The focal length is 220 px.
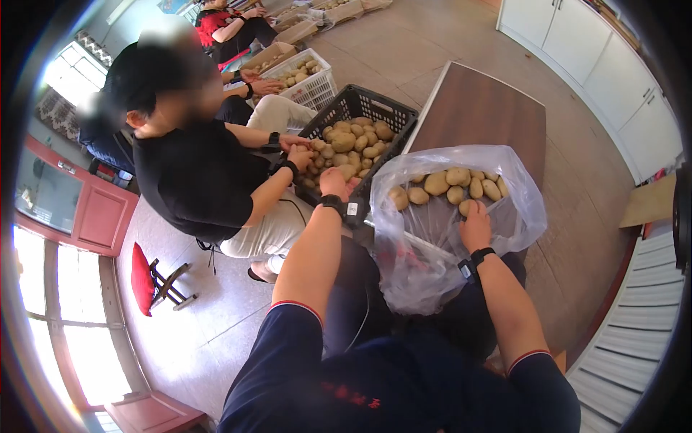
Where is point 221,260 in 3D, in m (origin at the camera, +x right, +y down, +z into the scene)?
(-0.798, 0.244, 1.155)

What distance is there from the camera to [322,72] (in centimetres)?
98.5

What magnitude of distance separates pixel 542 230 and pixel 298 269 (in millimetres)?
618

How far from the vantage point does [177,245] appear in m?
1.243

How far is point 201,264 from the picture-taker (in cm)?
115.1

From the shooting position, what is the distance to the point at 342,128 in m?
0.900

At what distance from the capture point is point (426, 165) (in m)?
0.603

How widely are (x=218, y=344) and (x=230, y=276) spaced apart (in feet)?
1.441

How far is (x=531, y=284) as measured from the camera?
0.840m

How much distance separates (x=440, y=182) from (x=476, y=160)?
17.0 cm

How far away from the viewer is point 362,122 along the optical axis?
3.078ft

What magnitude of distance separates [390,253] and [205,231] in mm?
543

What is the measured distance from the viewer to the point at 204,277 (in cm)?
113.9

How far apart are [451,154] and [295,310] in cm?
52.0

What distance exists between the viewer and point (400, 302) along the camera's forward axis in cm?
57.0

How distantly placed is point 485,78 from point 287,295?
4.110 feet

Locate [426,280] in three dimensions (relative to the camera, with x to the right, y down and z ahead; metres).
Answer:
(0.198, 0.163, 0.567)

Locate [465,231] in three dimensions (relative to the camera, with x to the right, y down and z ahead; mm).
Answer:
(305, 31, 552)
